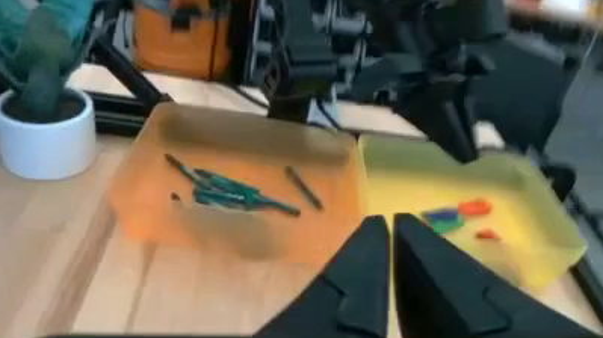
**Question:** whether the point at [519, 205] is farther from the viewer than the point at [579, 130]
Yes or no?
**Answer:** No

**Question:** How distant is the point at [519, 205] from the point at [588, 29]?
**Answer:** Best guess: 6.4 feet.

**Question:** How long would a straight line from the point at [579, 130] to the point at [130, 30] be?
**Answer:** Looks like 8.7 feet.

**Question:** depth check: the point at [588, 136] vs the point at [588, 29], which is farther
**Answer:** The point at [588, 136] is further.

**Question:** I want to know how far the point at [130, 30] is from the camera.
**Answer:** About 7.5 feet from the camera.

